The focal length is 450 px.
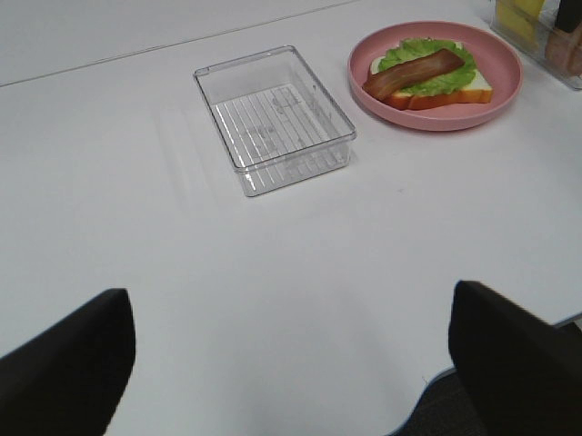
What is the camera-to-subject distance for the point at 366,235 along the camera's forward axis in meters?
0.436

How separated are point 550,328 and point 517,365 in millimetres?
10

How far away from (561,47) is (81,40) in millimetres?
681

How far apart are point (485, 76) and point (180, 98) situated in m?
0.397

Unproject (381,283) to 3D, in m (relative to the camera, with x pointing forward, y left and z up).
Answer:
(0.401, -0.082, -0.077)

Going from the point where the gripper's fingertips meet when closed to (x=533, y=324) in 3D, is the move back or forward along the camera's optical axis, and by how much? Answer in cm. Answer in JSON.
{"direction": "back", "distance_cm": 2.8}

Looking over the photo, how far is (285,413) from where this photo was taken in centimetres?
33.5

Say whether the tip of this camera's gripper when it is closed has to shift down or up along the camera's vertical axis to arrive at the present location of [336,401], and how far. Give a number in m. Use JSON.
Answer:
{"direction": "down", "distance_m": 0.120}

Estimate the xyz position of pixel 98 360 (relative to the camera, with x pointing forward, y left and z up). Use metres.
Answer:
(0.100, 0.042, -0.036)

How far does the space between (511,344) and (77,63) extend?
2.346ft

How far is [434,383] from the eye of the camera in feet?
1.154

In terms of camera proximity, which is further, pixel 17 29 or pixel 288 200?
pixel 17 29

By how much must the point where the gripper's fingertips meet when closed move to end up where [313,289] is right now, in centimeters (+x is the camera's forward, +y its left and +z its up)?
(28.1, -2.2, -5.0)

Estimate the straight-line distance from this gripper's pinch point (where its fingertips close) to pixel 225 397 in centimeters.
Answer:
26.0

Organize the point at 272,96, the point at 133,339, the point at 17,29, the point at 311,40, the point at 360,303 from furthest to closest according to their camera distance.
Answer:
the point at 17,29, the point at 311,40, the point at 272,96, the point at 360,303, the point at 133,339

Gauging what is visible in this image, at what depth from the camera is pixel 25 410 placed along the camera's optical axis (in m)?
0.073

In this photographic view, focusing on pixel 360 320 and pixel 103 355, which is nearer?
pixel 103 355

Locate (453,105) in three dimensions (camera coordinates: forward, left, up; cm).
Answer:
(54.9, -19.9, 11.2)

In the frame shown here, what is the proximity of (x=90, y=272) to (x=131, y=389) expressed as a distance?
125 millimetres

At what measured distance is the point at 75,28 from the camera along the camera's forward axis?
73.6cm

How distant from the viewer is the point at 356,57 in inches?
23.63

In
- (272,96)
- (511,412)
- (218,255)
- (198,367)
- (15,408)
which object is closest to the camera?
(15,408)

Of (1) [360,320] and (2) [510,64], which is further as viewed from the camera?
(2) [510,64]

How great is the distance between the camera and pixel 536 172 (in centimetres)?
47.8

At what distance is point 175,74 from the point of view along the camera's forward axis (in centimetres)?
63.6

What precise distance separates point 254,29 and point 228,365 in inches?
20.67

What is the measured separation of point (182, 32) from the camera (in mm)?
710
